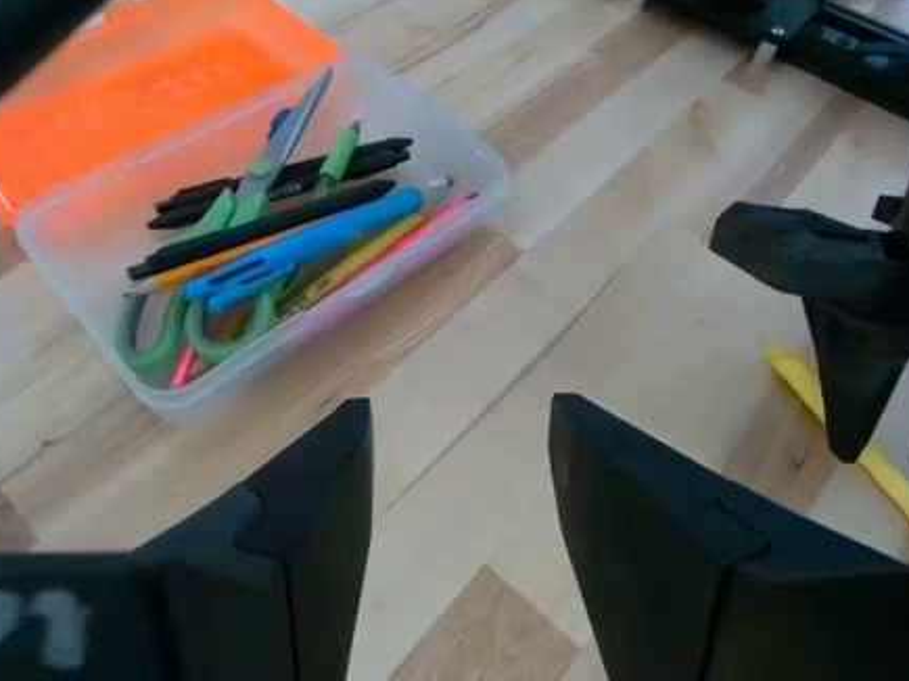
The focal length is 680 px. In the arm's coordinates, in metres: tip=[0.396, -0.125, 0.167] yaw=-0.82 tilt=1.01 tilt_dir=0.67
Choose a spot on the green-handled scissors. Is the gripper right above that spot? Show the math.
Green-handled scissors: at (226, 306)
Spot straight below the gripper: (376, 653)
Offset right in the image: about -0.071 m
Offset up in the image: about 0.126 m
Image right, in the arm's axes = (cos(yaw), sin(yaw)) = (cos(-0.82), sin(-0.82)) = (0.682, -0.731)
Image up, in the arm's axes = (-sin(yaw), cos(yaw)) = (0.731, 0.682)
Move = offset right * image right + offset up * image up = -0.071 * (0.682, -0.731) + 0.126 * (0.731, 0.682) = (0.044, 0.138) m
New position = tip + move = (0.396, -0.125) + (0.044, 0.138) = (0.440, 0.013) m
Distance to move = sqrt(0.044^2 + 0.138^2) = 0.145 m
Lined up (within 0.02 m)? 0.145 >= 0.02, so no
